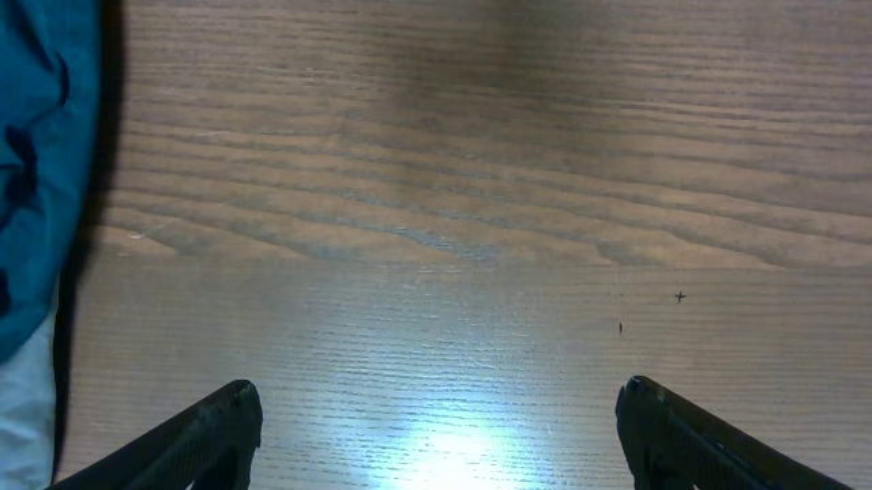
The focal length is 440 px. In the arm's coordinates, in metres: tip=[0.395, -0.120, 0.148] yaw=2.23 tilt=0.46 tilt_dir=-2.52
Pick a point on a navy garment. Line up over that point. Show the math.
Navy garment: pixel (49, 27)
Going straight down, the gripper lands at: (433, 307)
Gap right in the image ≈ -0.194 m
Gap up in the image ≈ 0.143 m
Image right, in the arm's axes = (cos(yaw), sin(yaw)) = (cos(2.23), sin(2.23)) = (-0.612, 0.790)
Image up, in the arm's axes = (-sin(yaw), cos(yaw)) = (-0.790, -0.612)
Move = gap right × image right + gap up × image up = -0.194 × (-0.612, 0.790) + 0.143 × (-0.790, -0.612) = (0.006, -0.241) m
Target = tip + move = (0.395, -0.120) + (0.006, -0.241) = (0.401, -0.361) m
Length of the move = √(0.006² + (-0.241)²) = 0.241 m
Lined up before the move (within 0.02 m)? 0.241 ≥ 0.02, so no
